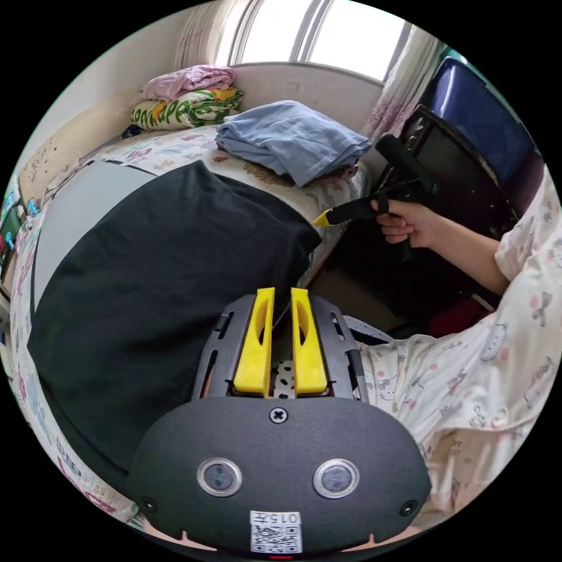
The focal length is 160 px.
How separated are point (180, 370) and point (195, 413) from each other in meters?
0.201

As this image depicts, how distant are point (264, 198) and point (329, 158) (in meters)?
0.270

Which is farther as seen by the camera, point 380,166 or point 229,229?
point 380,166

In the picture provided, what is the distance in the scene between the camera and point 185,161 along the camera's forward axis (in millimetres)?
505

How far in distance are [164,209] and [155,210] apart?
0.026 m

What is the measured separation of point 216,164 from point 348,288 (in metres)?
1.189

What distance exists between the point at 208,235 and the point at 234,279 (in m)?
0.113

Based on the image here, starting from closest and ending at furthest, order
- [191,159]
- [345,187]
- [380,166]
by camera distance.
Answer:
[191,159], [345,187], [380,166]

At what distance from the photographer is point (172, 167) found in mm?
471

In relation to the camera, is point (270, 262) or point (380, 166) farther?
point (380, 166)

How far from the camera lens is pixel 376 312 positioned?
120.5 cm

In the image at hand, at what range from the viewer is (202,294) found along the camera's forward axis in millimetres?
250

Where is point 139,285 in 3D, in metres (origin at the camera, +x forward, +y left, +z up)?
(0.226, 0.255, 0.002)

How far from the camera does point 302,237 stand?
39.9 cm

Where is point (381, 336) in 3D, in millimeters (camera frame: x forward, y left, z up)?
(654, -453, -227)

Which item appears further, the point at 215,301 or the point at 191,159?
the point at 191,159

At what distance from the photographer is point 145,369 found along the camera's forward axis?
6.79 inches

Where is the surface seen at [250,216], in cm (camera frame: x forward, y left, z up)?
(34.6, 7.1, 15.6)

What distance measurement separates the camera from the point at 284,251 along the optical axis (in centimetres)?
33.5

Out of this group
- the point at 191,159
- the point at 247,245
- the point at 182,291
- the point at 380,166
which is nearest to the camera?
the point at 182,291

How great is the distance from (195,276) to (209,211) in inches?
6.58

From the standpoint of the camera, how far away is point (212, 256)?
0.925 ft

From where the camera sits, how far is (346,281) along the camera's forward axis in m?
1.277
